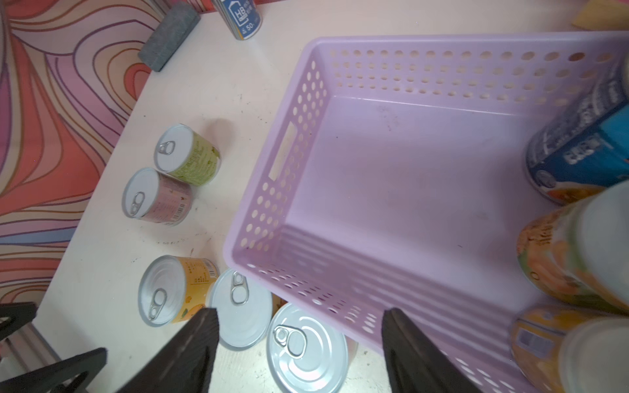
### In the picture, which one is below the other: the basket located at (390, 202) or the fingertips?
the fingertips

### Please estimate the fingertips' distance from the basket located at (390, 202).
200mm

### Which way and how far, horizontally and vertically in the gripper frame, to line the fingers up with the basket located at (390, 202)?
100mm right / 36mm down

